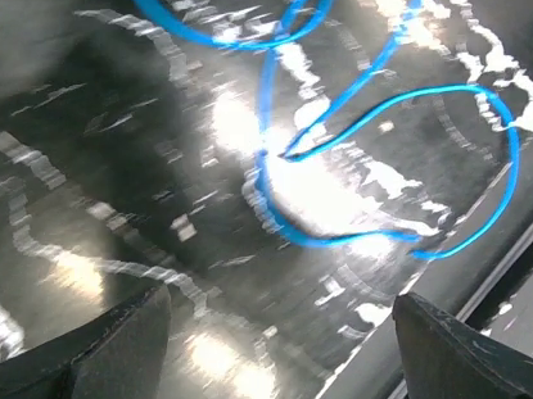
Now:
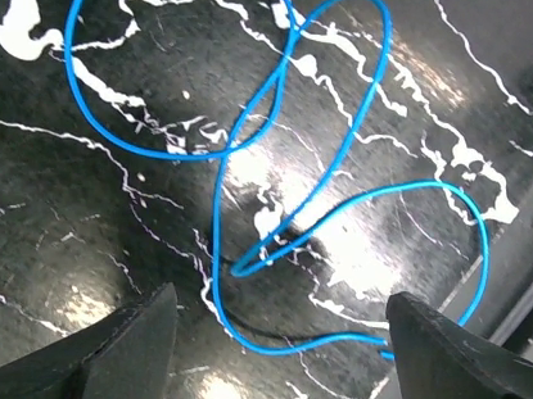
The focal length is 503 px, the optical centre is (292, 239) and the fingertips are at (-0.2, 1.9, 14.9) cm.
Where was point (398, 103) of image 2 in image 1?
[443, 5]
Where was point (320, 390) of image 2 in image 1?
[352, 287]
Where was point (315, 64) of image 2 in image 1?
out of view
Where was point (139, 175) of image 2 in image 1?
[192, 62]
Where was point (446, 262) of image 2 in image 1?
[476, 167]
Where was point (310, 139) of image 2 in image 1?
[356, 36]
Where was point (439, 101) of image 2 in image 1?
[479, 6]
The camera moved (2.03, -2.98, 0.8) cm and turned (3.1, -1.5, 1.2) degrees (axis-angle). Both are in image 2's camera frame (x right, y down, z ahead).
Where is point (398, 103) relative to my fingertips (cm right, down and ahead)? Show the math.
In image 1: (443, 5)
Lens distortion: small
Without the rotation = (443, 5) rotated by (-3.1, 1.5, -1.2) degrees = (449, 32)
Disparity in y = 32 − 103 = -71 px
Pixels from centre = 32 − 239 = -207 px
Depth = (focal length × move down − pixels from centre × move ahead) ÷ disparity = (503 × (-2.98) − (-207) × 0.8) ÷ (-71) = (-1498.94 − (-165.6)) ÷ (-71) = -1333.34 ÷ (-71) = 18.8 cm
Right of the camera = (x − centre x) × depth ÷ focal length = (398 − 292) × 18.8 ÷ 503 = 4.0 cm
Down from the camera = (y − centre y) × depth ÷ focal length = (103 − 239) × 18.8 ÷ 503 = -5.1 cm
From the fingertips = (right, down, depth) − fingertips = (4.0, -5.1, 18.8) − (-0.2, 1.9, 14.9) = (4.2, -7.0, 3.9) cm
Would closing now pinch that exact spot? no
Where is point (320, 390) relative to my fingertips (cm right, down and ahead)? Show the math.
In image 1: (352, 287)
Lens distortion: small
Without the rotation = (352, 287) rotated by (-3.1, 1.5, -1.2) degrees = (367, 313)
Disparity in y = 313 − 390 = -77 px
Pixels from centre = 313 − 239 = 74 px
Depth = (focal length × move down − pixels from centre × move ahead) ÷ disparity = (503 × (-2.98) − 74 × 0.8) ÷ (-77) = (-1498.94 − 59.2) ÷ (-77) = -1558.14 ÷ (-77) = 20.2 cm
Right of the camera = (x − centre x) × depth ÷ focal length = (320 − 292) × 20.2 ÷ 503 = 1.1 cm
Down from the camera = (y − centre y) × depth ÷ focal length = (390 − 239) × 20.2 ÷ 503 = 6.1 cm
From the fingertips = (right, down, depth) − fingertips = (1.1, 6.1, 20.2) − (-0.2, 1.9, 14.9) = (1.3, 4.2, 5.3) cm
Would closing now pinch that exact spot? no
